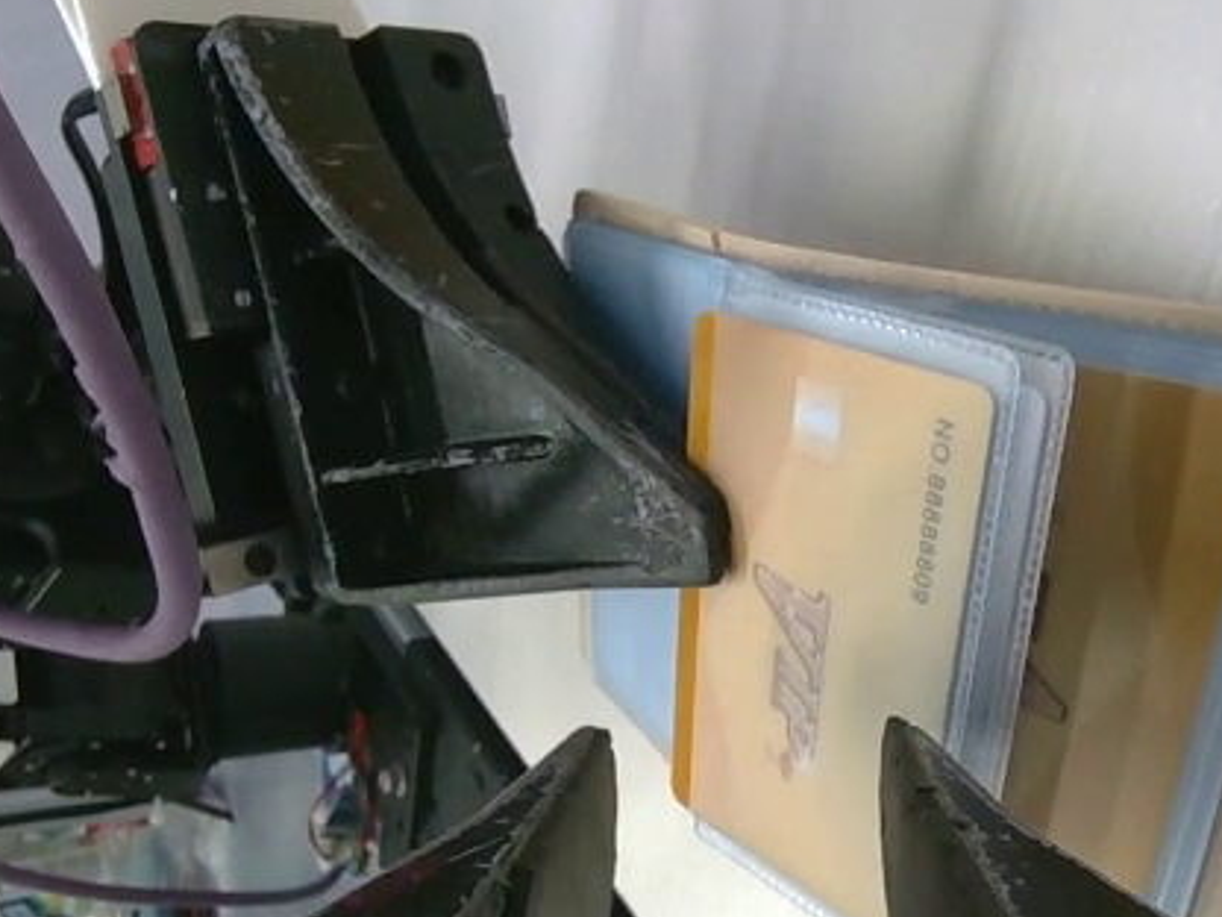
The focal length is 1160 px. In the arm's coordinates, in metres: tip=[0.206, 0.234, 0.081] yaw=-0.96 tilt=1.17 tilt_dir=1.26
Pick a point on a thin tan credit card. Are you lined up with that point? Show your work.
Thin tan credit card: at (847, 454)
Spot straight below the gripper: (1104, 711)
Offset right in the picture ~ 0.001 m
Offset up in the picture ~ 0.040 m
Picture right, in the arm's axes = (cos(yaw), sin(yaw)) = (cos(-0.96), sin(-0.96)) = (0.574, -0.819)
Picture up, in the arm's axes = (-sin(yaw), cos(yaw)) = (0.819, 0.574)
Move = offset right * picture right + offset up * picture up = 0.001 * (0.574, -0.819) + 0.040 * (0.819, 0.574) = (0.033, 0.022) m
New position = tip + move = (0.206, 0.234) + (0.033, 0.022) = (0.239, 0.256) m
Distance to move = sqrt(0.033**2 + 0.022**2) = 0.040 m
Lined up (within 0.02 m)? 0.040 >= 0.02, so no
